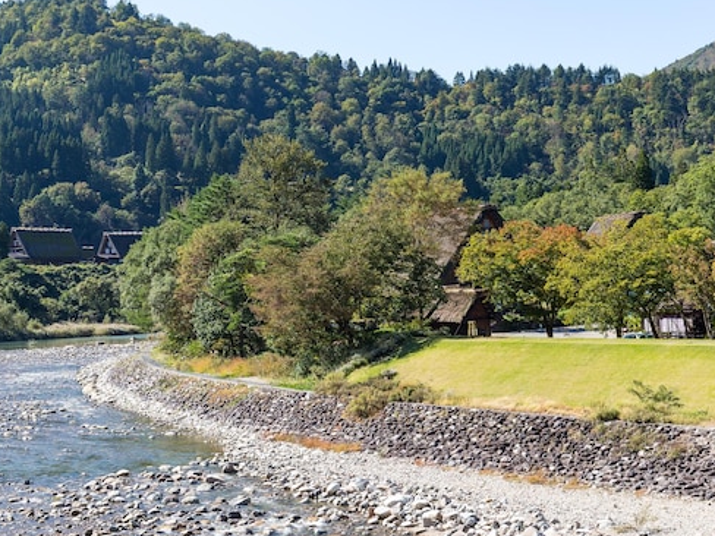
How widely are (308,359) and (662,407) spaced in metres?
22.7

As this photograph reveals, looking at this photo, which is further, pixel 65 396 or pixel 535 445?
pixel 65 396

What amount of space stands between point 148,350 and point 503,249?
115 feet

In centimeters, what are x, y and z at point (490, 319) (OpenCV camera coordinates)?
(835, 328, 5978)

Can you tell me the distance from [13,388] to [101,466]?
2791 centimetres

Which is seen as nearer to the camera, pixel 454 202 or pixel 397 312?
pixel 397 312

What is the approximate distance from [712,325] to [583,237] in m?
10.8

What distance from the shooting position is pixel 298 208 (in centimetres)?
6929

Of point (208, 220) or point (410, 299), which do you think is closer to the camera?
point (410, 299)

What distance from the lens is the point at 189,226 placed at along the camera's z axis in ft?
248

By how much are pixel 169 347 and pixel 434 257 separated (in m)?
21.8

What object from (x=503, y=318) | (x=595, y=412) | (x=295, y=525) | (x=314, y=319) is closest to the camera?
(x=295, y=525)

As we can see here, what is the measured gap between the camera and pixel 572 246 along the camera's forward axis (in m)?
54.2

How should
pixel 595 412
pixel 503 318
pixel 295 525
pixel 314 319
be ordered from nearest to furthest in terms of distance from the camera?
pixel 295 525 → pixel 595 412 → pixel 314 319 → pixel 503 318

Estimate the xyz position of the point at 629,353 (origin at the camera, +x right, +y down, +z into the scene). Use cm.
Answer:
(1080, 341, 3773)

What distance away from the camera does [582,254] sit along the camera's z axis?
52350 mm

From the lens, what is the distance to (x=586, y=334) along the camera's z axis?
6084cm

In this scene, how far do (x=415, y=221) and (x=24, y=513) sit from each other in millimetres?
40143

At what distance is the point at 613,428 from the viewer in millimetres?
30710

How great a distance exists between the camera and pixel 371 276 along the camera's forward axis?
161 ft

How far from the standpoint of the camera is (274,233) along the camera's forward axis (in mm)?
63228

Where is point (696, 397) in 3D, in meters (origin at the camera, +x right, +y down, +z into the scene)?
(11.54, 4.41, 32.30)

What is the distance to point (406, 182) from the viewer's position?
67.4 m
